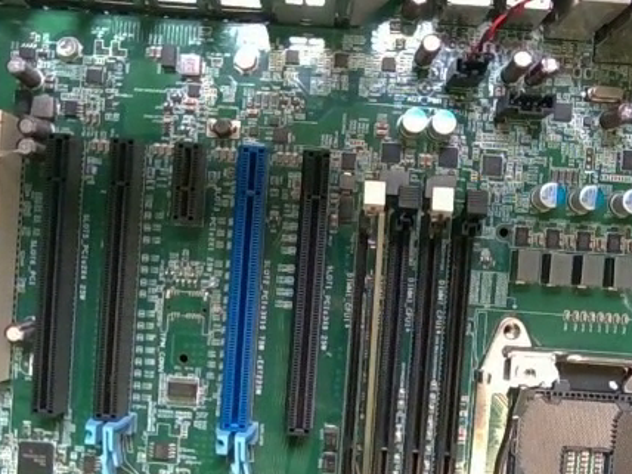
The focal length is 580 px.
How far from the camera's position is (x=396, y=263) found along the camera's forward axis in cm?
19.1

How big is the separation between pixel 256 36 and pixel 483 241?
0.102 m

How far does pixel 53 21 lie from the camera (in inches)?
7.81

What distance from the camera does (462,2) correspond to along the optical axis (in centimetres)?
18.3

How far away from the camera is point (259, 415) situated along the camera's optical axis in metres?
0.190

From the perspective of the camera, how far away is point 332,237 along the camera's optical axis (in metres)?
0.194

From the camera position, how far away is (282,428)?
0.190 meters

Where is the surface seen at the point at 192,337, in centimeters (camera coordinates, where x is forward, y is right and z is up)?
(19.2, -4.1, -3.4)

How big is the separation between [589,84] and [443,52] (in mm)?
50

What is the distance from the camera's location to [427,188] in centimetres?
19.2

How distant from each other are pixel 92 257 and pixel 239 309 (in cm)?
5.3

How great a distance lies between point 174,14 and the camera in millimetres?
198

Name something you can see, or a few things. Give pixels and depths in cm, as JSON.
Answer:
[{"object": "ram", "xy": [365, 409], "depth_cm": 18.8}]

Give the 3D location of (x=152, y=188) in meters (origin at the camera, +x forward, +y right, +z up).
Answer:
(0.195, -0.054, 0.016)

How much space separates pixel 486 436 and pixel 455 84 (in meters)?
0.117
